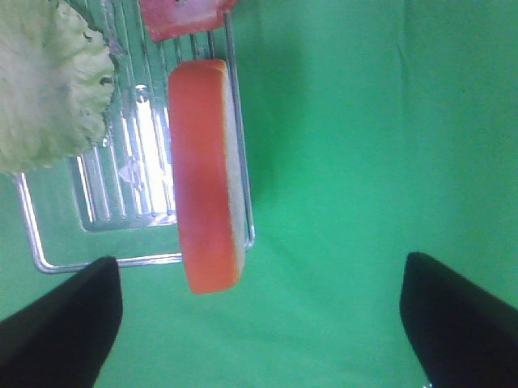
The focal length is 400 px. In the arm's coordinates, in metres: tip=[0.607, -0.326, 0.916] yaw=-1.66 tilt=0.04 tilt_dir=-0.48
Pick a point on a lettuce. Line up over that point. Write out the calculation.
Lettuce: pixel (57, 62)
Spot straight below the gripper: (250, 147)
Error right in the image ≈ -0.122 m
Error up in the image ≈ 0.054 m
Image right, in the arm's axes = (cos(yaw), sin(yaw)) = (cos(-1.66), sin(-1.66)) = (-0.089, -0.996)
Image up, in the arm's axes = (-sin(yaw), cos(yaw)) = (0.996, -0.089)
Move = error right × image right + error up × image up = -0.122 × (-0.089, -0.996) + 0.054 × (0.996, -0.089) = (0.065, 0.117) m
New position = tip + move = (0.607, -0.326) + (0.065, 0.117) = (0.672, -0.209) m
Length of the move = √(0.065² + 0.117²) = 0.134 m
Lined up already (within 0.02 m)? 0.134 ≥ 0.02, so no
